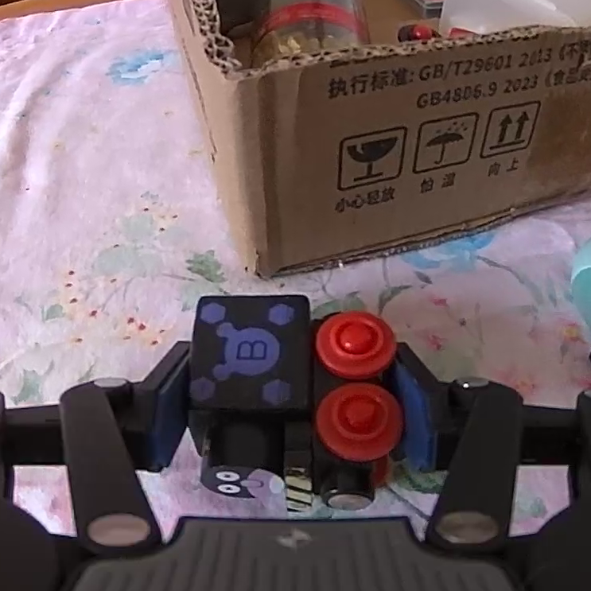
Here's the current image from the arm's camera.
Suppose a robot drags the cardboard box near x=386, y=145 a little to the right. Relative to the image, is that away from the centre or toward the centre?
Away from the centre

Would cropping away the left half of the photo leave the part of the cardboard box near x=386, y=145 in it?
Yes

